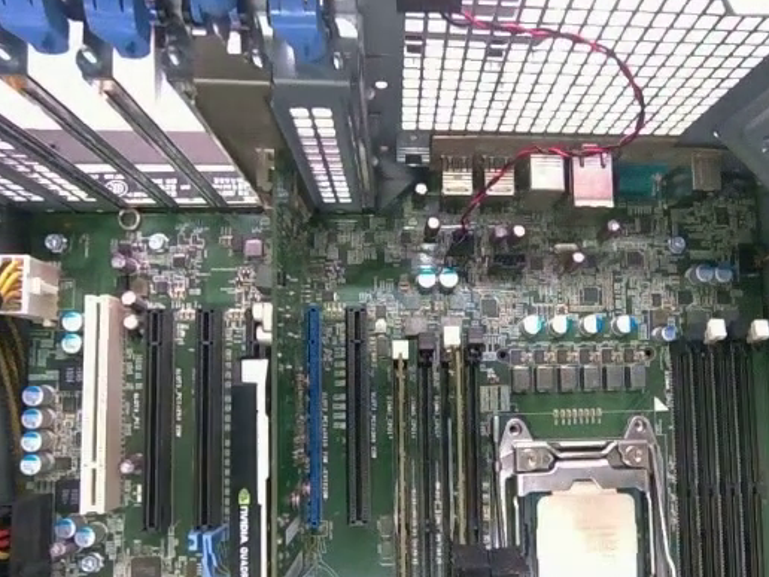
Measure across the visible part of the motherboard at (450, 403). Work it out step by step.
Actual size ≈ 31.0 cm
Opposite edges: (45, 457), (763, 362)
Size in pixels = √((763 − 45)² + (457 − 362)²) = 724 px
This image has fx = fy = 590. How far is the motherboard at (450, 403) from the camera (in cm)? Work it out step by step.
Distance from the camera = focal length × actual size ÷ size in pixels = 590 × 31.0 ÷ 724 = 25.3 cm
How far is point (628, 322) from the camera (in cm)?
25.7
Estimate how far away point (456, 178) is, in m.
0.248
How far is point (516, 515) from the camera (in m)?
0.250
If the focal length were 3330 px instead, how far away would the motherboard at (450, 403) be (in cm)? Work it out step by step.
Distance from the camera = focal length × actual size ÷ size in pixels = 3330 × 31.0 ÷ 724 = 142.6 cm
